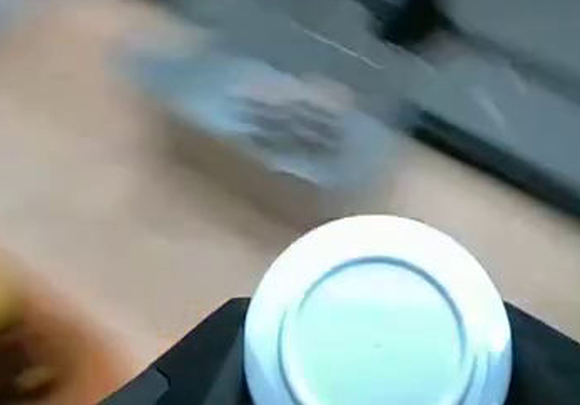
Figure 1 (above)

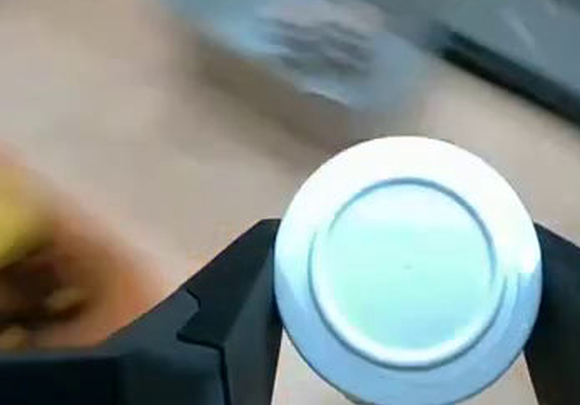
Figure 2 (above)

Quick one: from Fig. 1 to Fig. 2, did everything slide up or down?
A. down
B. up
B.
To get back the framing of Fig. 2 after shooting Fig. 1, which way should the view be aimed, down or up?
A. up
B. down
B.
